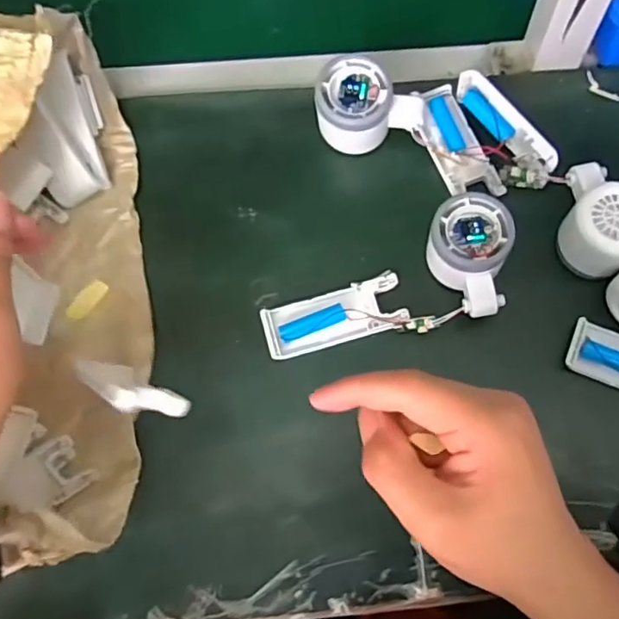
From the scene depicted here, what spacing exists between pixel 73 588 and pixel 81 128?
0.332 meters

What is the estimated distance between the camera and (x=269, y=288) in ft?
1.519

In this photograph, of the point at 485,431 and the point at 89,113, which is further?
the point at 89,113

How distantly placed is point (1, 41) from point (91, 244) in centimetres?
14.4

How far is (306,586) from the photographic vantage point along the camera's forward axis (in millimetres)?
392

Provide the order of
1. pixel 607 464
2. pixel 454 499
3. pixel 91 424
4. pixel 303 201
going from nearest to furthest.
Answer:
pixel 454 499
pixel 607 464
pixel 91 424
pixel 303 201

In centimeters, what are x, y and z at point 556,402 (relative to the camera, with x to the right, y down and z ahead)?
(17.9, 6.7, 40.6)

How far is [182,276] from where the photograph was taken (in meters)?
0.477

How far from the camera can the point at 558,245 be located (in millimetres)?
445

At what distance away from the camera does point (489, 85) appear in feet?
1.518

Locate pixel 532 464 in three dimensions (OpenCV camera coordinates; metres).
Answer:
(0.097, 0.067, 0.244)

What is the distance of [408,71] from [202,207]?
0.218 meters

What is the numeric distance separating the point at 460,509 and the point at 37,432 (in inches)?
11.66

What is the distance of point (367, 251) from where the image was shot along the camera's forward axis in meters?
0.466

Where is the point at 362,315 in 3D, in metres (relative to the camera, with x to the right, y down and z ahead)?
(0.041, 0.005, 0.438)

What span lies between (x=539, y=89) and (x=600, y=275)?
18.4cm

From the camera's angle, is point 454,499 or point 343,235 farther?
point 343,235

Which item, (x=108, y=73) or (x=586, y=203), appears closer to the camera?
(x=586, y=203)

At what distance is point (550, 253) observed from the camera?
0.446 metres

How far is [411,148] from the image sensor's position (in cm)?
48.8

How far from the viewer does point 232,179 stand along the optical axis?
49.7 cm

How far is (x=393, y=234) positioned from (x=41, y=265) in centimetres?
27.2

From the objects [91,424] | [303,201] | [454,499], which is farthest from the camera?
[303,201]
